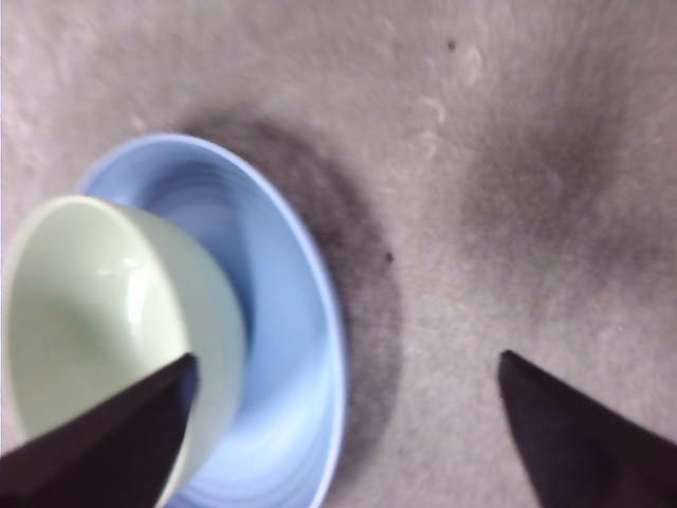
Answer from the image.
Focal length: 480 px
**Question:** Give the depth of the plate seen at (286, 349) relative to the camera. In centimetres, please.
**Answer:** About 21.3 cm.

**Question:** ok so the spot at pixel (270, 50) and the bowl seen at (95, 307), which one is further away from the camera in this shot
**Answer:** Farther: the bowl seen at (95, 307)

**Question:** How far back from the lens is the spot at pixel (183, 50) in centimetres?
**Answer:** It's about 24.2 cm away.

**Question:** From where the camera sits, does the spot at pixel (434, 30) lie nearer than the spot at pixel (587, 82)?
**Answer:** no

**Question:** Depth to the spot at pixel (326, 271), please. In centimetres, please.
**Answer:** About 18.6 cm from the camera.

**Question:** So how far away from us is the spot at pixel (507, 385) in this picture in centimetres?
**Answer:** 11.4 cm from the camera.

